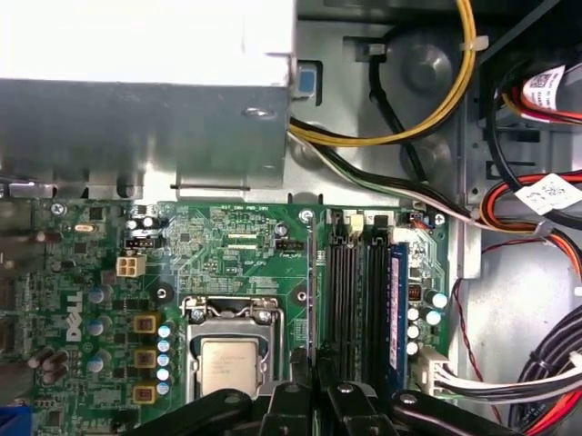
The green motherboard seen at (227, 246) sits 0.20 m from the camera.
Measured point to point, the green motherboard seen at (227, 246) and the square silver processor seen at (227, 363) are 0.06 m apart.
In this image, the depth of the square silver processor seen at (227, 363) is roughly 0.19 m.
